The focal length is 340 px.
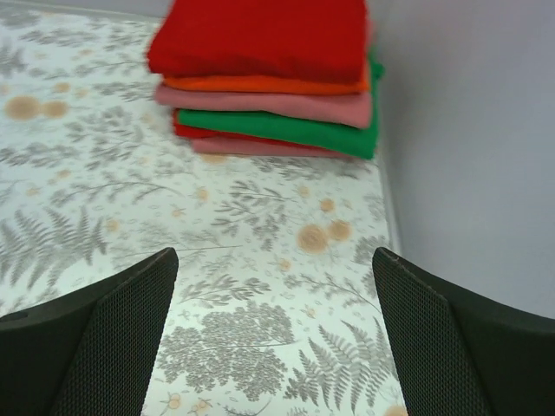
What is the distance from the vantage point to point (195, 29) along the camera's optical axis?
0.386 meters

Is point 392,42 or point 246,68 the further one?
point 392,42

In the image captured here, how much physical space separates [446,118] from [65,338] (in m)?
0.448

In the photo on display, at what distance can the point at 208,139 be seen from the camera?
45.2 centimetres

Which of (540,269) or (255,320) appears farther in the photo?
(255,320)

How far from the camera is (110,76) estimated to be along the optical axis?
19.47 inches

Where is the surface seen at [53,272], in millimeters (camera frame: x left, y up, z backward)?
(257, -70, -387)

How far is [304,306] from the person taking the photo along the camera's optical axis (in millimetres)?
418

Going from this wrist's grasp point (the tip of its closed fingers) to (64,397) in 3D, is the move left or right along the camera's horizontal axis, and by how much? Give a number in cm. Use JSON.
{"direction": "left", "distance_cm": 4.4}

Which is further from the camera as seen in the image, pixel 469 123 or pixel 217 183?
pixel 217 183

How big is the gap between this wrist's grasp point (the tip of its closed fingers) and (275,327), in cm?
28.1

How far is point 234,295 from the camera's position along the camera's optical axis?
1.345 feet

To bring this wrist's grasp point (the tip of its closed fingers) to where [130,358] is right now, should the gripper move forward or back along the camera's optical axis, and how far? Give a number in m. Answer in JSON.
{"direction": "back", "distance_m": 0.048}

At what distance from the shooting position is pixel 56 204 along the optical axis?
415mm

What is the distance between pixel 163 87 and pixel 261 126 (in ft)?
0.408

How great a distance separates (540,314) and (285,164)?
0.331 metres

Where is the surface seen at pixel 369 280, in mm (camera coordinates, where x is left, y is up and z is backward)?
(-120, -89, -444)

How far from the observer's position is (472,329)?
0.073 metres

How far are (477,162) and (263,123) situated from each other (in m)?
0.246

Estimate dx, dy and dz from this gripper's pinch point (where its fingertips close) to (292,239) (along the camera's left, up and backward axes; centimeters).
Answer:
(-2.1, -1.7, -29.8)

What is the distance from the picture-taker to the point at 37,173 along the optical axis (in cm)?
42.5

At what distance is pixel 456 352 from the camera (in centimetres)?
7.9

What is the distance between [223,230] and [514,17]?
38.2cm

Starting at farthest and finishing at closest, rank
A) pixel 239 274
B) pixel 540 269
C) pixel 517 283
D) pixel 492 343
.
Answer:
pixel 239 274
pixel 517 283
pixel 540 269
pixel 492 343

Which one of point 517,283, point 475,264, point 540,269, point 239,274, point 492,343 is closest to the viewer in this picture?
point 492,343

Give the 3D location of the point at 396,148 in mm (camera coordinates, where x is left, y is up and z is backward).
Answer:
(-182, 97, -520)

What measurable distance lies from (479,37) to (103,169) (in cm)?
47.2
